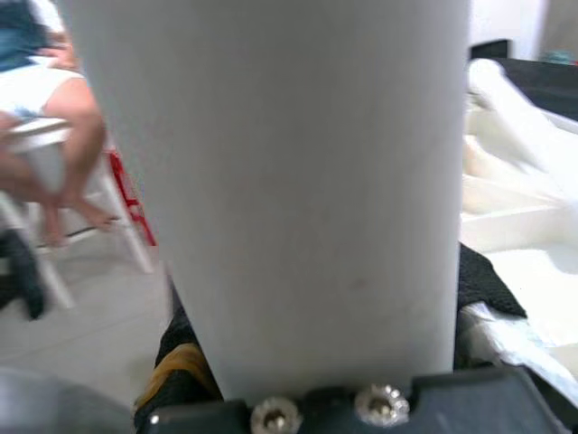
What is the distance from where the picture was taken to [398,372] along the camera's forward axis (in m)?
0.065

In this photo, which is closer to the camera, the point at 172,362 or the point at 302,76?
the point at 302,76

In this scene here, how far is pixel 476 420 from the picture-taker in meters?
0.051

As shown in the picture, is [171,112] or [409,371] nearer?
[171,112]

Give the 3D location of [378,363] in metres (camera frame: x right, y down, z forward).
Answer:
(0.016, 0.027, 0.063)

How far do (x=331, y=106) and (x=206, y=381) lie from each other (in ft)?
0.177

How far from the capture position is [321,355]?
0.061m

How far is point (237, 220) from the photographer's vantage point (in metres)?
0.050

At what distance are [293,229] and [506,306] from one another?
0.044 m

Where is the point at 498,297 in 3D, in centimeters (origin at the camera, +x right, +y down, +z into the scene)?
(3.8, 1.6, 6.7)

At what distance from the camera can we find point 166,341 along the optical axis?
0.238 ft

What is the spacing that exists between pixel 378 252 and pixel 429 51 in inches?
1.07

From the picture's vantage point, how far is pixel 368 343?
2.40 inches

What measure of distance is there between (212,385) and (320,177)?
4.6cm

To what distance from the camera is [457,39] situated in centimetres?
4.5

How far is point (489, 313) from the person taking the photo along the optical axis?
6.5 cm
